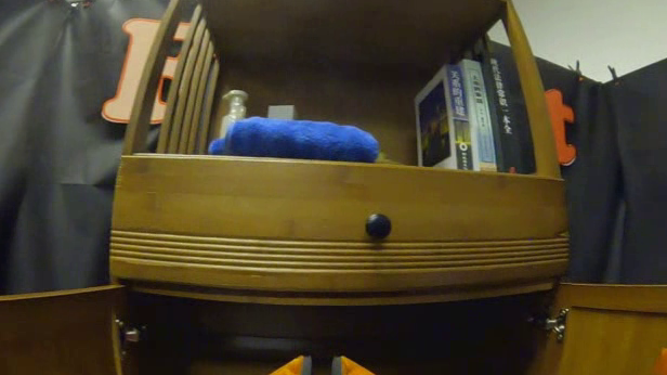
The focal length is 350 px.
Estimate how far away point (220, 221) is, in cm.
31.8
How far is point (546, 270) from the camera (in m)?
0.343
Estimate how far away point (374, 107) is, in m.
0.729
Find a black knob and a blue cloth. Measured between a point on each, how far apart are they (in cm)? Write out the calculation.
Black knob: pixel (379, 223), depth: about 32.4 cm
Blue cloth: pixel (308, 140), depth: about 37.2 cm
Difference across the image: about 12.1 cm
Depth difference = 37.2 - 32.4 = 4.8 cm
Straight-line distance = sqrt(difference across the image^2 + depth difference^2) = sqrt(12.1^2 + 4.8^2) = 13.0 cm
